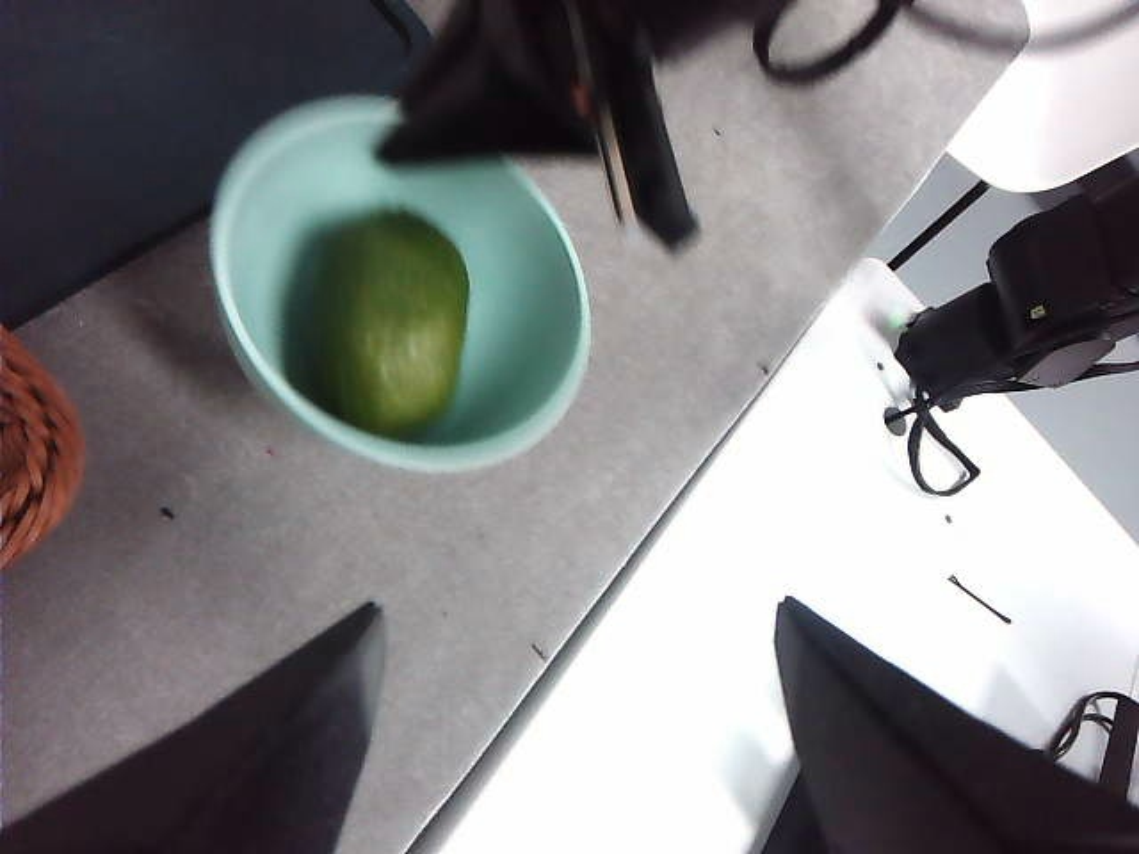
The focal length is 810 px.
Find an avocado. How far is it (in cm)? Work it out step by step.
Location: (394, 324)
Opposite edges: (313, 315), (465, 333)
Size in pixels = sqrt((465 - 313)^2 + (333 - 315)^2) = 153 px
Actual size: about 5.2 cm
Distance from the camera = focal length * actual size / size in pixels = 810 * 5.2 / 153 = 27.5 cm
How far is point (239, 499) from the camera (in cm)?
31.1
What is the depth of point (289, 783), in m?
0.09
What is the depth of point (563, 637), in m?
0.36
